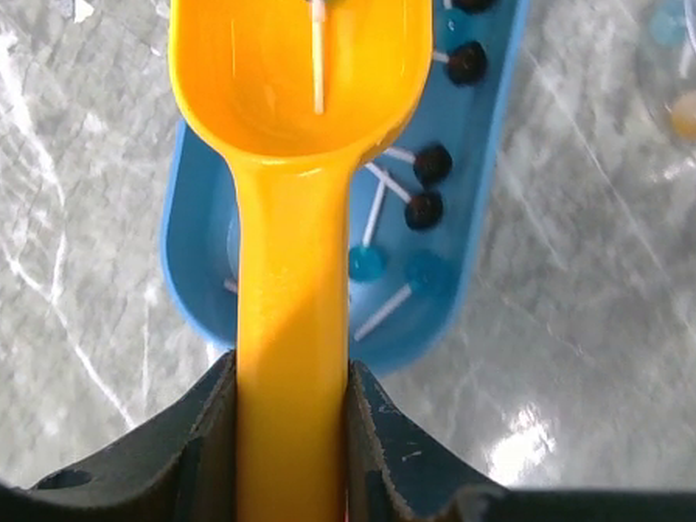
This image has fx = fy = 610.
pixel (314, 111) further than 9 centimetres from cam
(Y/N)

Y

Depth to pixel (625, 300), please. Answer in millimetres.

223

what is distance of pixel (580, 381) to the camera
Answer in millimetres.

225

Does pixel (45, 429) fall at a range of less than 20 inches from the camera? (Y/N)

Y

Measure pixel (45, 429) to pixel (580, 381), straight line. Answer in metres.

0.221

